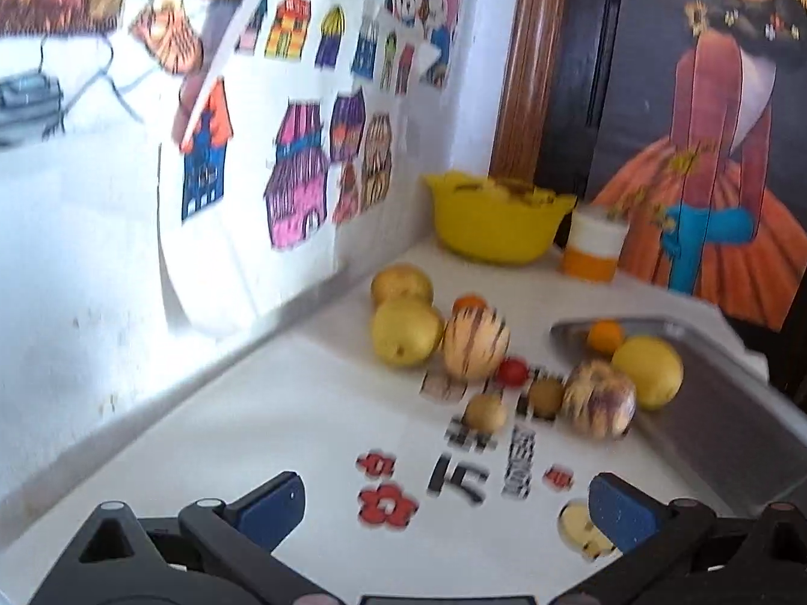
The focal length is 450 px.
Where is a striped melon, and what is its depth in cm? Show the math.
Position in the image: (474, 341)
Opposite edges: (475, 307), (475, 380)
Span in the image = 380 - 307 = 73 px
True span ≈ 5.2 cm
Distance = focal length × true span / span in the image = 450 × 5.2 / 73 = 32.1 cm
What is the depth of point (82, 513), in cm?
13.5
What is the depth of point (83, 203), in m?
0.139
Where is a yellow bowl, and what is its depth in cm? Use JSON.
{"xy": [495, 219], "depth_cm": 53.2}
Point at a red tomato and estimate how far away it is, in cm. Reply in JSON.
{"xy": [511, 372], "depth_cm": 33.0}
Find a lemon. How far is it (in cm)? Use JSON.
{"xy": [649, 372], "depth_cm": 31.8}
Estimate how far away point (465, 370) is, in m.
0.315
